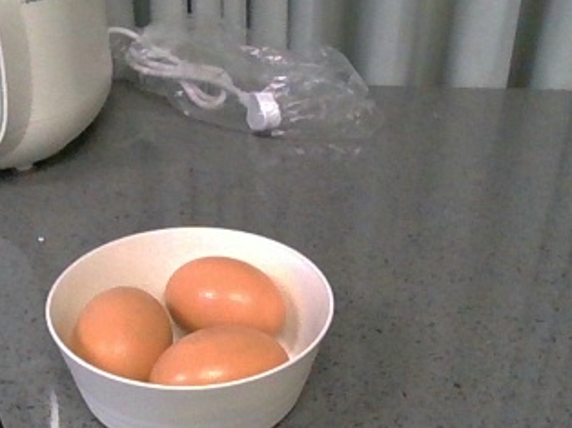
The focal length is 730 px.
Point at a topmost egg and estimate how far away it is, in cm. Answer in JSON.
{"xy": [217, 290], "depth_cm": 32.6}
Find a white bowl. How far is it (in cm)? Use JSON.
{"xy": [161, 417], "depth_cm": 26.7}
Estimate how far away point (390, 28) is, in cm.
69.9
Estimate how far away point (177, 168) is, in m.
0.537
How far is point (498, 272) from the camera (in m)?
0.409
